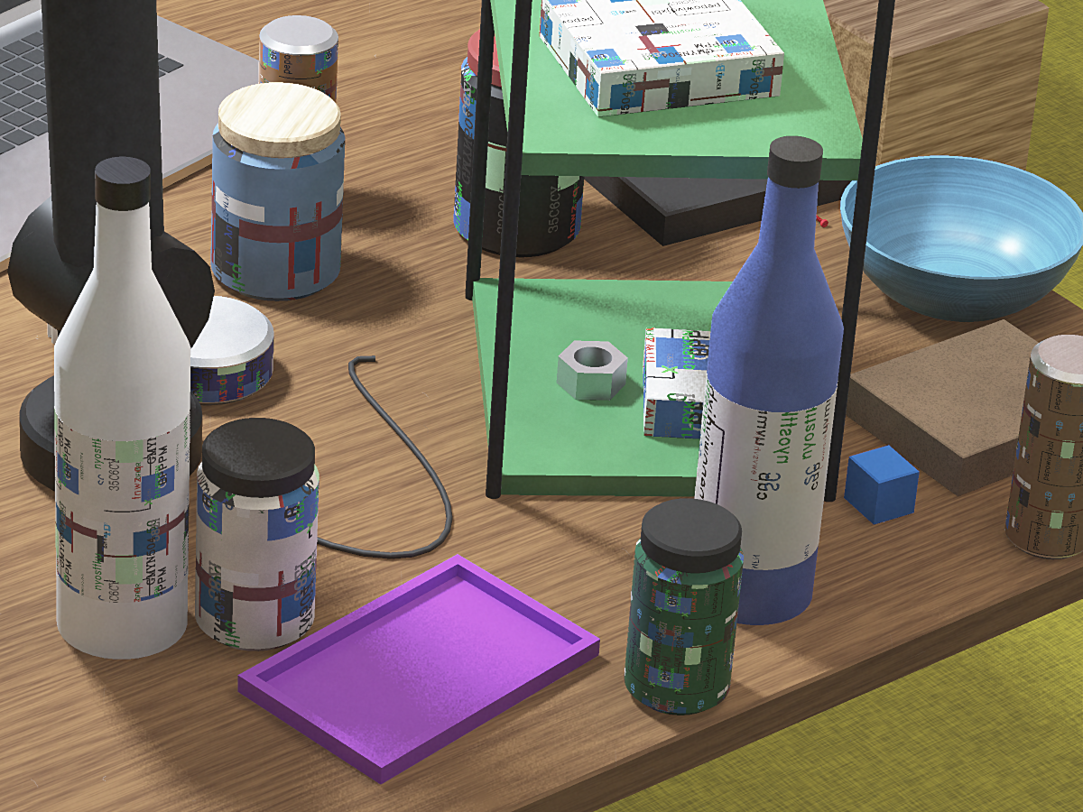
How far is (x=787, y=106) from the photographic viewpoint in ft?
7.743

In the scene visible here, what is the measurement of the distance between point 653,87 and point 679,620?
338 mm

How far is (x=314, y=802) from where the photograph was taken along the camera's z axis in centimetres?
215.6

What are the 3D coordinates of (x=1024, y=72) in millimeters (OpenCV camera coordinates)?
(514, -355, 4172)

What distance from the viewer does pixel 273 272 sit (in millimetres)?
2581

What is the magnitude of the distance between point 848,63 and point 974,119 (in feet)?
0.534

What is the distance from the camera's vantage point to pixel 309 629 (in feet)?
7.485

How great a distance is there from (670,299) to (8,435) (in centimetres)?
45.4

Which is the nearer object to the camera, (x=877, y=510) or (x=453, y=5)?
(x=877, y=510)

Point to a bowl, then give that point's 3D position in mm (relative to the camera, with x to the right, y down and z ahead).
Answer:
[966, 235], at (292, -117, 2698)

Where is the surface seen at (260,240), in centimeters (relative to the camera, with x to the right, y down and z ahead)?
(-18.4, -10.8, 256.9)

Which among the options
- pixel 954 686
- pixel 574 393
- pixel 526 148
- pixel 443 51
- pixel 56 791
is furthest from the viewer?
pixel 954 686

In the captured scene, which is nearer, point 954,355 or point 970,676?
point 954,355

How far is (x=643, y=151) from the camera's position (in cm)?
230.2

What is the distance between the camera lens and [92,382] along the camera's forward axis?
2158mm

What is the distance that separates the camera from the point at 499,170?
2.626 metres

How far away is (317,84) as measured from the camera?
2.634 m

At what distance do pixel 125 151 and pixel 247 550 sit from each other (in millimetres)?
248
